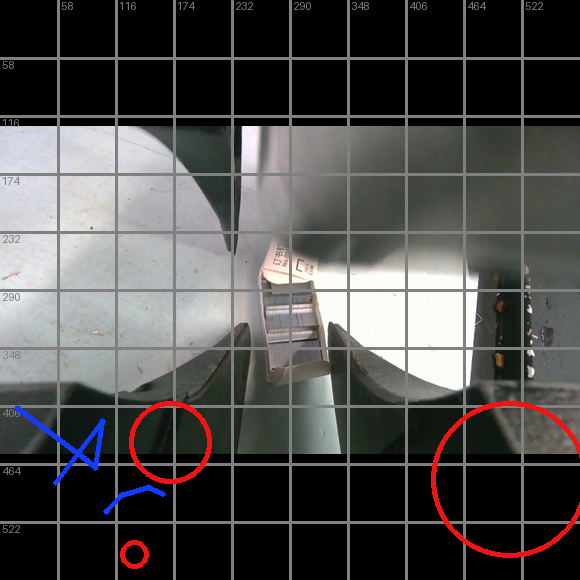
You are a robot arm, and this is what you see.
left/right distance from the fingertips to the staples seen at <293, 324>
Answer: right by 2 millimetres
